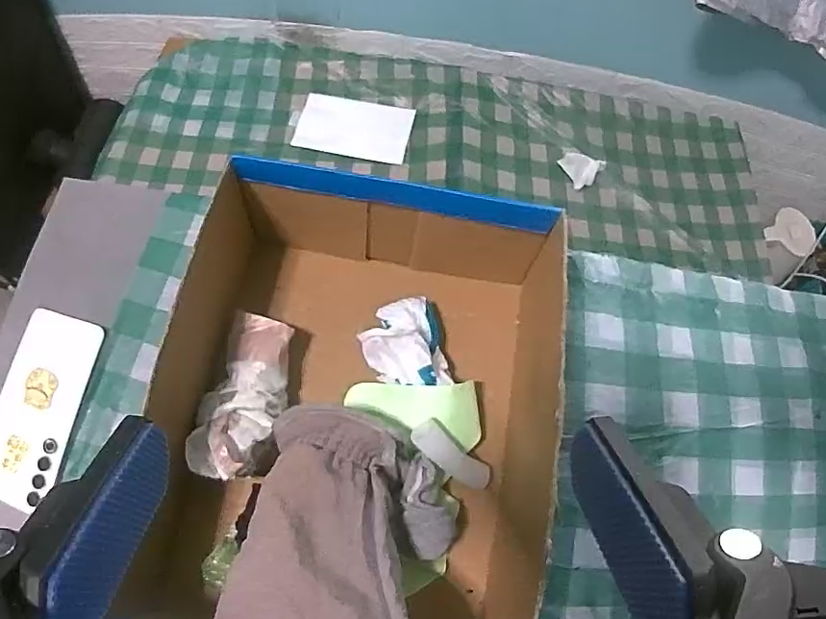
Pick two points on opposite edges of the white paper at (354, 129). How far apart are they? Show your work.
True size ≈ 19.2 cm
Edge pixels: (298, 120), (408, 138)
Apparent size = √((408 - 298)² + (138 - 120)²) = 111 px
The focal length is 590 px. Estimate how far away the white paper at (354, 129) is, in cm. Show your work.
Distance from the camera = focal length · true size / apparent size = 590 · 19.2 / 111 = 102.1 cm
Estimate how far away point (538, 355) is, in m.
0.37
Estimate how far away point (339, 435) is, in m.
0.35
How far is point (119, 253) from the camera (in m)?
0.47
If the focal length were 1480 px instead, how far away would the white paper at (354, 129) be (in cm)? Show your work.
Distance from the camera = focal length · true size / apparent size = 1480 · 19.2 / 111 = 256.0 cm
